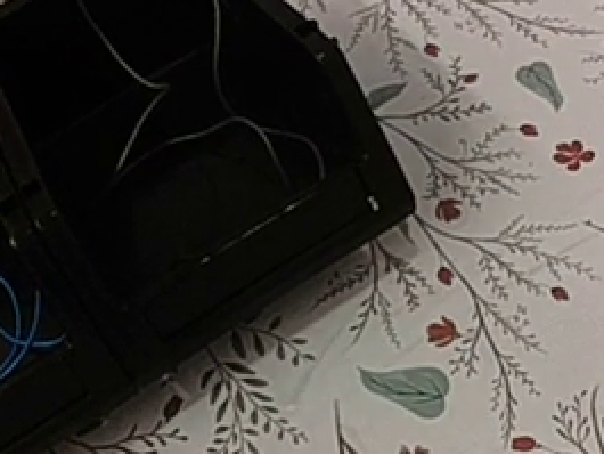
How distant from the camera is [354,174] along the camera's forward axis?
27.4cm

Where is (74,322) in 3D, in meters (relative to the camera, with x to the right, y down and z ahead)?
(-0.076, 0.031, 0.251)

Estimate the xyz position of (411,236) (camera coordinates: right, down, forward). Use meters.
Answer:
(0.044, 0.004, 0.309)

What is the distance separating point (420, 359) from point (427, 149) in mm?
100

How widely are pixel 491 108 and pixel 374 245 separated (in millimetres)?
88

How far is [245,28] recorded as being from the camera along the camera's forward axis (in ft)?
1.020

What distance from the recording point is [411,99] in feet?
1.155

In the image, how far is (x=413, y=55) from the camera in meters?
0.369

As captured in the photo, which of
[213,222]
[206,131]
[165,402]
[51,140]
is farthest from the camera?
[51,140]

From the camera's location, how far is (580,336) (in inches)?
10.56

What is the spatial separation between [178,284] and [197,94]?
128 mm

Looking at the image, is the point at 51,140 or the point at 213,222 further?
the point at 51,140

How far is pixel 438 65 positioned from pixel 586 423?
18.7cm

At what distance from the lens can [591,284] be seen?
280mm

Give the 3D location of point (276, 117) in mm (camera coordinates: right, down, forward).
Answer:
(-11, -47, 333)

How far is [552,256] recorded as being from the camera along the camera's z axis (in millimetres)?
290

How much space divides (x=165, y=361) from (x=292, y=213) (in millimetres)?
68

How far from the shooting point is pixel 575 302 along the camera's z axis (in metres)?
0.277

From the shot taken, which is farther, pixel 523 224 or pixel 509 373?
pixel 523 224

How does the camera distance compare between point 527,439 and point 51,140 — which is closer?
point 527,439

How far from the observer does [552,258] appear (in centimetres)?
29.0

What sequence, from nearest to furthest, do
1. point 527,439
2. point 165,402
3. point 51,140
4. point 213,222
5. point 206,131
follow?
point 527,439 → point 165,402 → point 213,222 → point 206,131 → point 51,140
